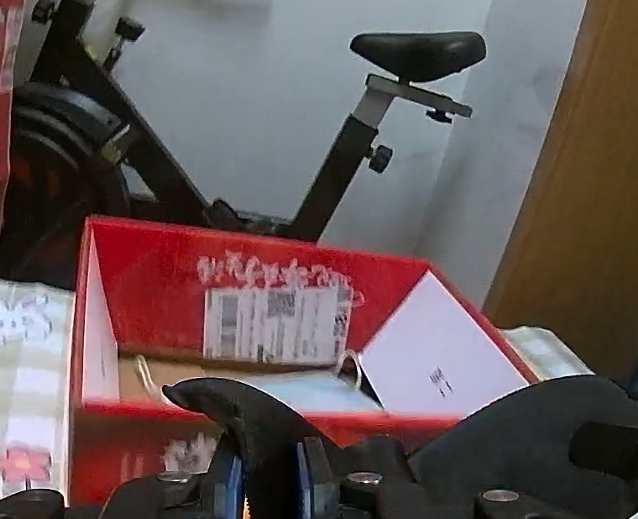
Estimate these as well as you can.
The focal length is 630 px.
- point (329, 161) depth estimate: 117 centimeters
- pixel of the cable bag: not in view
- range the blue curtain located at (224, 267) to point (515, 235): blue curtain not found
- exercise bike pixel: (143, 136)
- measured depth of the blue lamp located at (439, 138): not in the image
